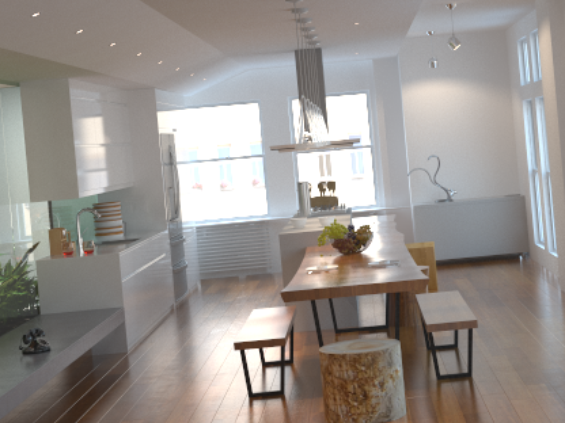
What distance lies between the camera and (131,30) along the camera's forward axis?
831cm

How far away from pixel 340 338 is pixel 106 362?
71.9 inches

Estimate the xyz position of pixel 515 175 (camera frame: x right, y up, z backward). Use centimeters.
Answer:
(279, 43, -1427)

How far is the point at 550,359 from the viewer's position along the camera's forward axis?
7885mm

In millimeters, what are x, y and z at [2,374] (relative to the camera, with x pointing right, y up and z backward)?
(-1633, -953, -7326)

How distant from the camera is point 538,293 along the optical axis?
10959 mm

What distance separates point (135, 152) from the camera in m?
12.5

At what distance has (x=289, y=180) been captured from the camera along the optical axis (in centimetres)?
1498

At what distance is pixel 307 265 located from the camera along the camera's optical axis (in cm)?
862

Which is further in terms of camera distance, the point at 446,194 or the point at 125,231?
the point at 446,194

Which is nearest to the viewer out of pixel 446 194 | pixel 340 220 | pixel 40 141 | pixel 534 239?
pixel 40 141

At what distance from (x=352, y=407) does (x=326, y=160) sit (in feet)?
28.1

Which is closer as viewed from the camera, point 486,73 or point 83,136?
point 83,136

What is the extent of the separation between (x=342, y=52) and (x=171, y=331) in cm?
390

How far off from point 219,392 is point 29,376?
134cm

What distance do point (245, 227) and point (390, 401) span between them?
848 cm

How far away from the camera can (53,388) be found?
8769mm

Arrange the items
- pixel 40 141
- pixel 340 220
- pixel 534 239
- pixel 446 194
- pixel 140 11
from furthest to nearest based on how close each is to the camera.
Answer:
1. pixel 446 194
2. pixel 534 239
3. pixel 340 220
4. pixel 40 141
5. pixel 140 11

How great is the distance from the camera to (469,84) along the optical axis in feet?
46.7

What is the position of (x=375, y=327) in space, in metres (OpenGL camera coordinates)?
(0.76, -0.95, -9.86)

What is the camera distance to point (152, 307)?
11311mm

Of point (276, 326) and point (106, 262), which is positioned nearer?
point (276, 326)

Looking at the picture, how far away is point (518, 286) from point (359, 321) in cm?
202
